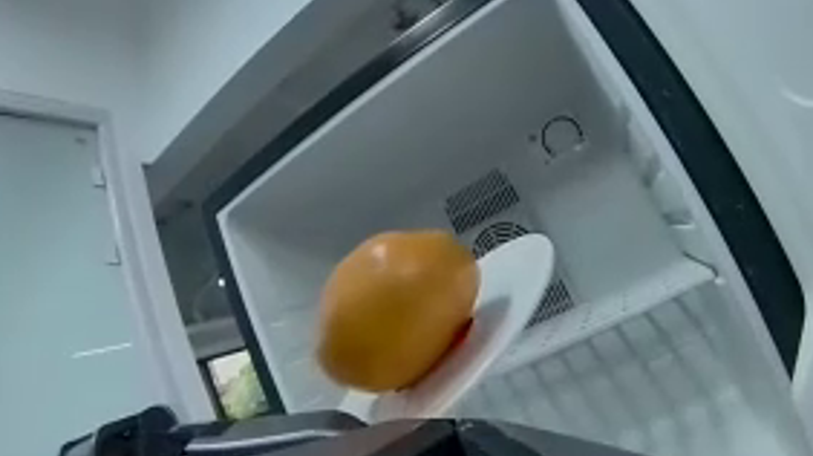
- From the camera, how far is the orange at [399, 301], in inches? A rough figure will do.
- approximately 7 in
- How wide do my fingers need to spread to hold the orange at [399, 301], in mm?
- approximately 64 mm
